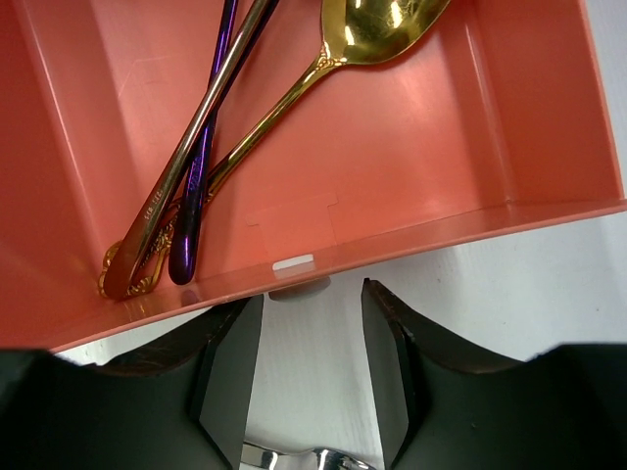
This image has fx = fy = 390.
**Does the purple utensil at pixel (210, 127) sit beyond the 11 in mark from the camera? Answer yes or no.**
no

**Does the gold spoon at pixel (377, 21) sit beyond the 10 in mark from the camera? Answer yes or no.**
no

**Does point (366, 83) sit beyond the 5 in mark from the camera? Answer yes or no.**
yes

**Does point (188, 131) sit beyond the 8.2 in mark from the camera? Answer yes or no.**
no

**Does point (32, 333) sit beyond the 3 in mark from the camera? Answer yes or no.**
yes

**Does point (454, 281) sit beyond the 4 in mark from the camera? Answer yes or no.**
yes

